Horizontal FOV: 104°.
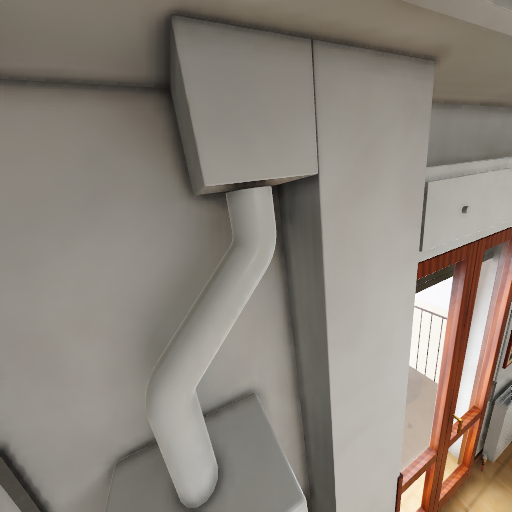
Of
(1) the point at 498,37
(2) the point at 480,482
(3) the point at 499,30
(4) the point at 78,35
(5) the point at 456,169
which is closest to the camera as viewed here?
(4) the point at 78,35

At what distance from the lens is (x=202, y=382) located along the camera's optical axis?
563 mm

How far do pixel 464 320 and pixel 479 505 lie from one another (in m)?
1.939

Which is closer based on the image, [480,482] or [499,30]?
[499,30]

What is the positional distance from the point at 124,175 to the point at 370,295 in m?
0.634

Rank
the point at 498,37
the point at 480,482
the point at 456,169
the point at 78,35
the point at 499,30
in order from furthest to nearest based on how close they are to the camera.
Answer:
the point at 480,482
the point at 456,169
the point at 498,37
the point at 499,30
the point at 78,35

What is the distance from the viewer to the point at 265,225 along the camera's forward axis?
1.189 ft

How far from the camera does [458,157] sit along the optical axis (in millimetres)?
823

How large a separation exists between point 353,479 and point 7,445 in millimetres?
966

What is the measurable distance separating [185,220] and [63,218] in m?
0.220

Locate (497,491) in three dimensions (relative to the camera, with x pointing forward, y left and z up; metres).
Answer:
(1.690, -2.077, -2.025)

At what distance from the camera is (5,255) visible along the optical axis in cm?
35.5

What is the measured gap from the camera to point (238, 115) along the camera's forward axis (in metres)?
0.301

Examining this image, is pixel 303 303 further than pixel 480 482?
No

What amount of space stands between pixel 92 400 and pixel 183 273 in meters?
0.359

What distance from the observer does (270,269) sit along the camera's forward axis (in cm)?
57.6

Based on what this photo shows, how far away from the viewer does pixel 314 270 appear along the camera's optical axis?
46.4cm

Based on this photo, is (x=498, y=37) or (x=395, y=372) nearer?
(x=498, y=37)

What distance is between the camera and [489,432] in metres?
1.732

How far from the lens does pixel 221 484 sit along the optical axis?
0.436m

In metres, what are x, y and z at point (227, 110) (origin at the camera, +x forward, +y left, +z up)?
(0.294, 0.043, 0.218)

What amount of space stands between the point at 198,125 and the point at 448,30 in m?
0.484

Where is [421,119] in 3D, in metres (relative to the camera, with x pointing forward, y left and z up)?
(0.456, -0.384, 0.317)
